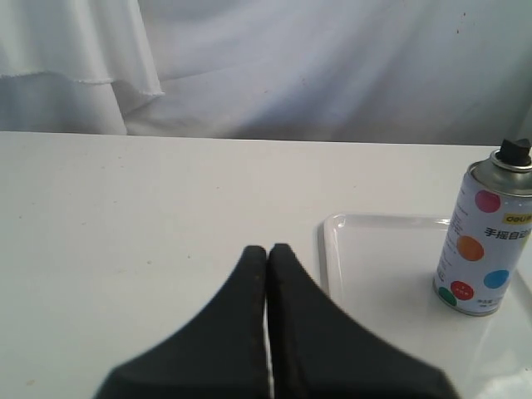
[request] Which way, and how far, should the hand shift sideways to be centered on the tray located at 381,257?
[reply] 125 mm to the right.
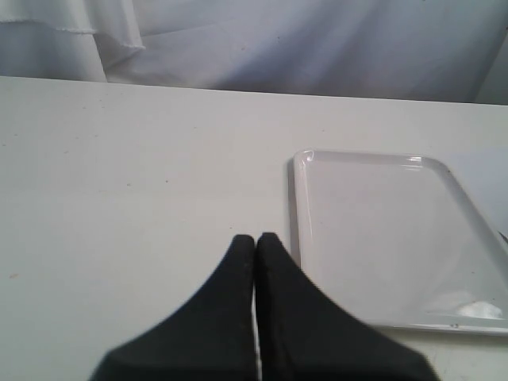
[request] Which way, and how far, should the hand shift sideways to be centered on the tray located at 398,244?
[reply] 140 mm to the right.
